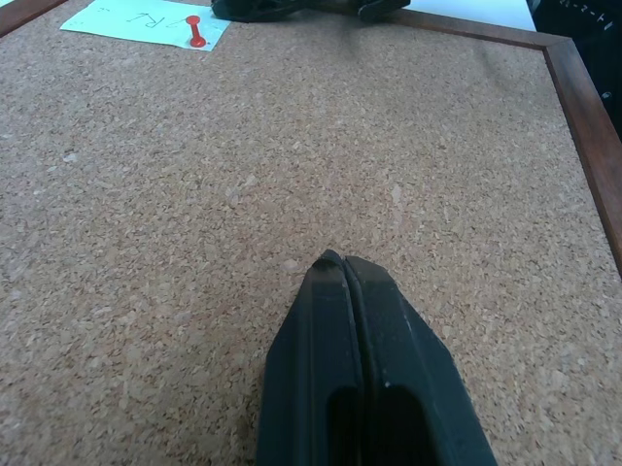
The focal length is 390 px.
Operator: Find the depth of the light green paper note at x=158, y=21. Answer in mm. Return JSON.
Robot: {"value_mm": 194}
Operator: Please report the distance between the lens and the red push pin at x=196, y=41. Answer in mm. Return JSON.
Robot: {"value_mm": 184}
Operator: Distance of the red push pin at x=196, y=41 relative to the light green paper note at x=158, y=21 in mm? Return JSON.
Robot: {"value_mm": 30}
